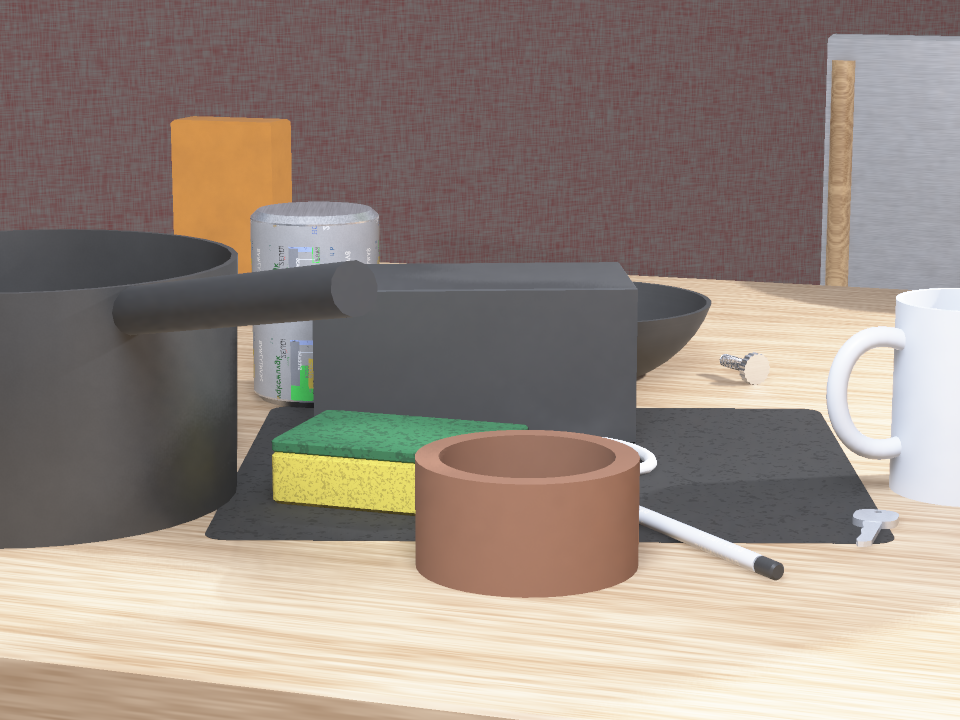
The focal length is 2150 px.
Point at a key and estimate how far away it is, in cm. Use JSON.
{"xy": [873, 524], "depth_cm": 98.1}
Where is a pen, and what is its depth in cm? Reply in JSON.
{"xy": [711, 544], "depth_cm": 94.0}
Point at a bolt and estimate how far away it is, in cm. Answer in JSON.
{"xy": [748, 367], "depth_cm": 128.6}
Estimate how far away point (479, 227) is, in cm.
497.3
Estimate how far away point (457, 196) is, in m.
4.938
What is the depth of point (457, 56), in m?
4.875
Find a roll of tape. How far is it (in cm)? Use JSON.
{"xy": [527, 515], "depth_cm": 87.8}
